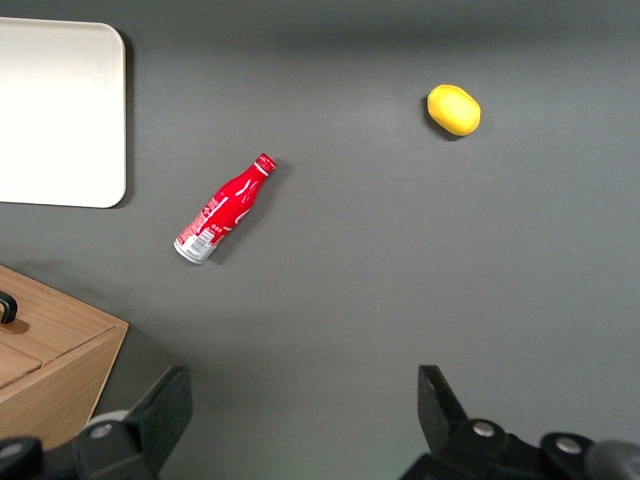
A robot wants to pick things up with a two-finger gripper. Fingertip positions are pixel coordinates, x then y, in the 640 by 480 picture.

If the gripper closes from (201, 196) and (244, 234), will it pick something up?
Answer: Yes

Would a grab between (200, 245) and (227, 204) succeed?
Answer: No

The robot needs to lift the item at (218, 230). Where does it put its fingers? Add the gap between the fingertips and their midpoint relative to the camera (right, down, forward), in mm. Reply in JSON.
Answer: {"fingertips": [[211, 190], [248, 224]], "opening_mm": 71, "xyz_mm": [-136, -47, 554]}

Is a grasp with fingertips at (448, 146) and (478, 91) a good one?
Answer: Yes

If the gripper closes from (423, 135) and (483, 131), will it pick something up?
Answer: No

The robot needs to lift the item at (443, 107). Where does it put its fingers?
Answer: [[436, 133], [466, 89]]

